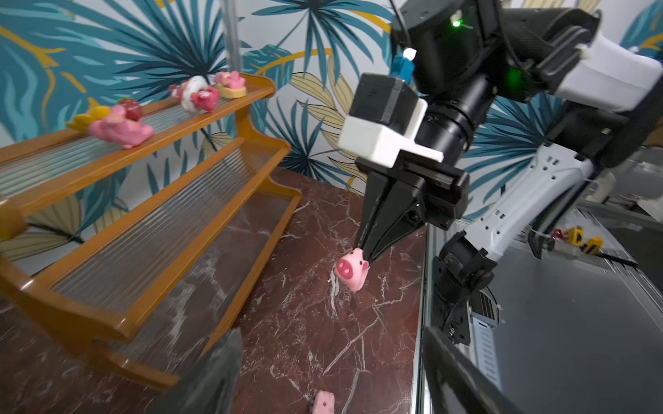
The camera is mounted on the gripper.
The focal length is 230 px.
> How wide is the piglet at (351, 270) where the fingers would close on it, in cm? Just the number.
2.8
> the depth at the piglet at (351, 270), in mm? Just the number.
195
